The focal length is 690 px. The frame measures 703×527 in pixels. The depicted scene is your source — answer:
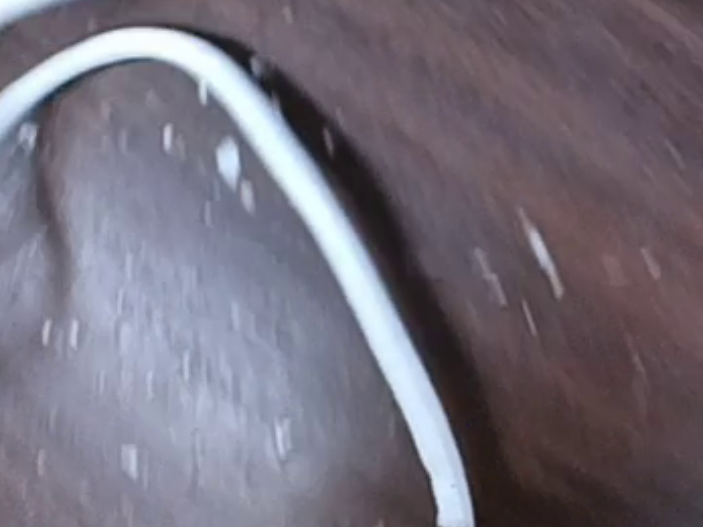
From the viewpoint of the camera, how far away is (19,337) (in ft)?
0.38

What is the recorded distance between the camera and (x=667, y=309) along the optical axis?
95 mm

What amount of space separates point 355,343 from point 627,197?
4.6 centimetres

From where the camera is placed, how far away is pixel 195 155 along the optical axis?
0.351ft

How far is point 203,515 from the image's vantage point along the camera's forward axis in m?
0.11

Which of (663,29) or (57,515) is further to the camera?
(57,515)

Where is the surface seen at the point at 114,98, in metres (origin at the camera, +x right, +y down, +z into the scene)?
(-0.040, -0.027, 0.109)

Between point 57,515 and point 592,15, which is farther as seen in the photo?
point 57,515

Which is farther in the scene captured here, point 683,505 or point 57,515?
point 57,515

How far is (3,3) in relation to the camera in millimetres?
94

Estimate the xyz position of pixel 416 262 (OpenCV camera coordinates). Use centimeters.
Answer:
(1.0, 0.0, 10.2)

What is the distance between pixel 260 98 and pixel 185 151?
1.5 cm

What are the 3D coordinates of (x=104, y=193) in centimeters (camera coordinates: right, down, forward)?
(-4.2, -1.1, 11.1)

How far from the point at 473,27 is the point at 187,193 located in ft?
0.17

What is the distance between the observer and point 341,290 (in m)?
0.10

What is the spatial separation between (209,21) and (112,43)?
0.02 m

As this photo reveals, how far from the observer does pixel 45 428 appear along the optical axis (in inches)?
4.58

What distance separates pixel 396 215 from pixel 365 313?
1.5 centimetres

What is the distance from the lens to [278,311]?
0.11 meters

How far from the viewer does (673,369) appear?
0.10 meters
